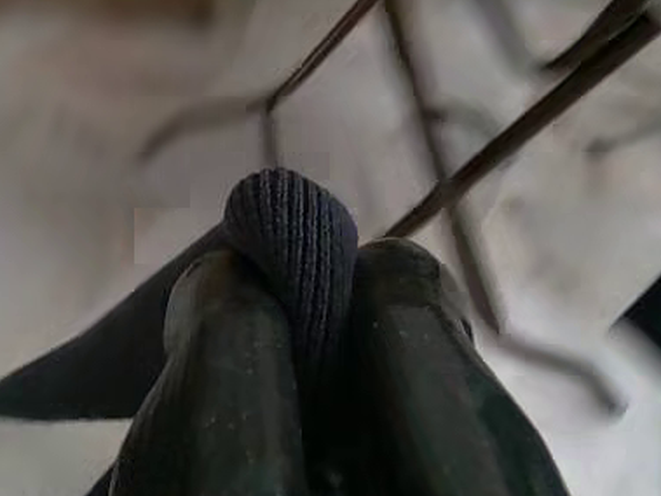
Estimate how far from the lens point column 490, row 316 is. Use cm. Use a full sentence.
Point column 490, row 316 is at a depth of 81.5 centimeters.
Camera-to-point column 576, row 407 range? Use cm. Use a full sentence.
Measured from the camera, point column 576, row 407 is 92.2 centimeters away.
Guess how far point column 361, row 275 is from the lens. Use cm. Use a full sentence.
The camera is separated from point column 361, row 275 by 8.4 centimeters.
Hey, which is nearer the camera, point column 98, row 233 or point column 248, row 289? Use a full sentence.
In the depth comparison of point column 98, row 233 and point column 248, row 289, the closer one is point column 248, row 289.
